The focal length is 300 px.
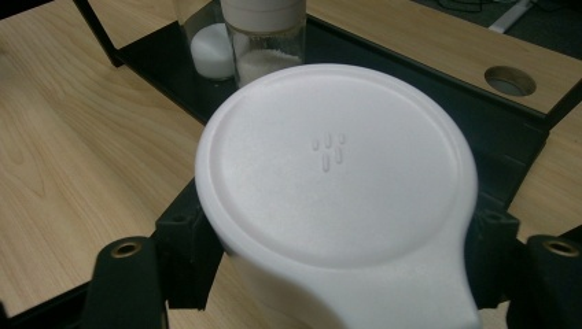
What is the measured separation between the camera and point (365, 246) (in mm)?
63

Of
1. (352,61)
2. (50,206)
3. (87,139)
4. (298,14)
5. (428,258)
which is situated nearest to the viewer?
(428,258)

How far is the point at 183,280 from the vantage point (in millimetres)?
72

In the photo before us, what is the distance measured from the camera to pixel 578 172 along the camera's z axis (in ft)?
0.797

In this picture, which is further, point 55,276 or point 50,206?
point 50,206

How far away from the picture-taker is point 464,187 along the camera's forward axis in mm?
69

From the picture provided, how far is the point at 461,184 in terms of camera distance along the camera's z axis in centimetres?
7.0

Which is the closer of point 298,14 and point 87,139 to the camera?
point 298,14

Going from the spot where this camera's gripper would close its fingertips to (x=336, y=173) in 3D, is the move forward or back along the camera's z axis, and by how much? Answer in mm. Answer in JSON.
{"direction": "back", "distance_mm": 39}

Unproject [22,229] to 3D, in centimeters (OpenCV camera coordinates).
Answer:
(-20.0, 4.9, 22.2)

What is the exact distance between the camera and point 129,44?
33.6cm

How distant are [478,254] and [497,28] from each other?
177.9 centimetres

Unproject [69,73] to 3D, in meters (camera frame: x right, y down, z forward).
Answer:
(-0.247, -0.102, 0.330)

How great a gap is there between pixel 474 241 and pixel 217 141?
0.068m

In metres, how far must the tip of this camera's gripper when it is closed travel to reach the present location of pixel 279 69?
0.141

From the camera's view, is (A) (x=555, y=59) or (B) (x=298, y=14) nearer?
(B) (x=298, y=14)

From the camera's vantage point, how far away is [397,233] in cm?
6.4

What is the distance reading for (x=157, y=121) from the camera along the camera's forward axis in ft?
0.932

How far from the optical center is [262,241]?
64 millimetres

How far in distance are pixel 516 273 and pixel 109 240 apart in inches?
9.37

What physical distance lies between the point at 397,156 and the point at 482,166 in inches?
7.80

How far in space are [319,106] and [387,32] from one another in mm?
339

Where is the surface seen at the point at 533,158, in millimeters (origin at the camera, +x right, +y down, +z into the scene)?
(194, -5, 237)

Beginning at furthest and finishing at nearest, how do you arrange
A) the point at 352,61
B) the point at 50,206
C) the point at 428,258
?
the point at 352,61
the point at 50,206
the point at 428,258

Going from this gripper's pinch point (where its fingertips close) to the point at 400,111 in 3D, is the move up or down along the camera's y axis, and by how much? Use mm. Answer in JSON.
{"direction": "up", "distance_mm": 21}

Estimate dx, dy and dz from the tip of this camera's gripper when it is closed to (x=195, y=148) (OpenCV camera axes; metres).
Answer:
(-0.093, -0.020, 0.151)

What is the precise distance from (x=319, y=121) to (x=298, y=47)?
160 millimetres
